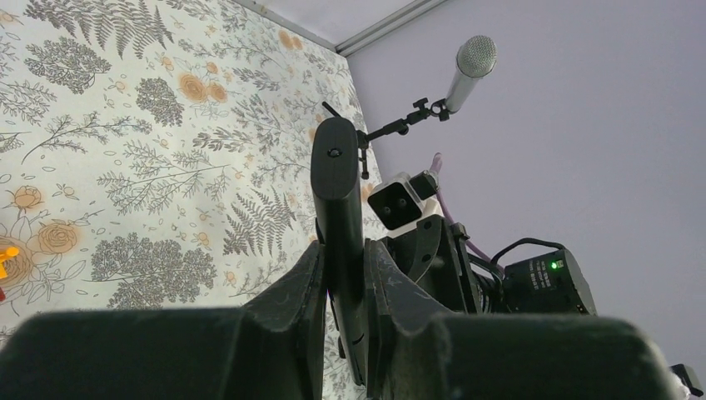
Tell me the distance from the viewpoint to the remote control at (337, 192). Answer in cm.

~10 cm

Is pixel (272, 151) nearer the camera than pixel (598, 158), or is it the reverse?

pixel (272, 151)

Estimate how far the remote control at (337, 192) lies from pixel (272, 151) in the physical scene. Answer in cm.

~50 cm

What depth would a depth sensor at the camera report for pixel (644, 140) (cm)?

~66 cm

